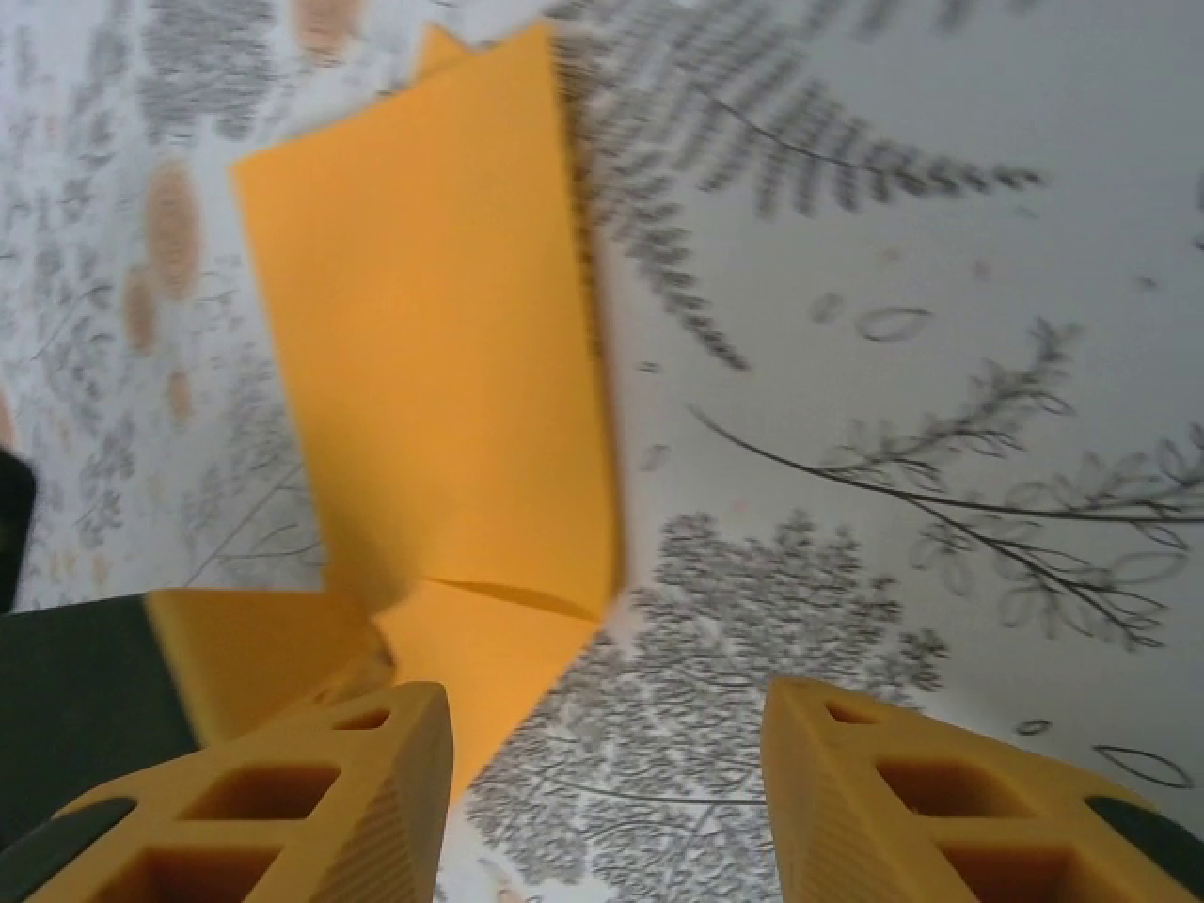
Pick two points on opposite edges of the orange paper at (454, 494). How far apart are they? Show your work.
Physical size ≈ 13.7 cm
Opposite edges: (392, 99), (495, 747)
Apparent size = sqrt((495 - 392)^2 + (747 - 99)^2) = 656 px
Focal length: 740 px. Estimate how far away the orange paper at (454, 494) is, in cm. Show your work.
Distance from the camera = focal length * physical size / apparent size = 740 * 13.7 / 656 = 15.5 cm
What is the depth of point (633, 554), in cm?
12.9
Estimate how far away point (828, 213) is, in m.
0.099
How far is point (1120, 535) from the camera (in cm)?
8.3
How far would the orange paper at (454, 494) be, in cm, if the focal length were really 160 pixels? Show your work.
Distance from the camera = focal length * physical size / apparent size = 160 * 13.7 / 656 = 3.3 cm
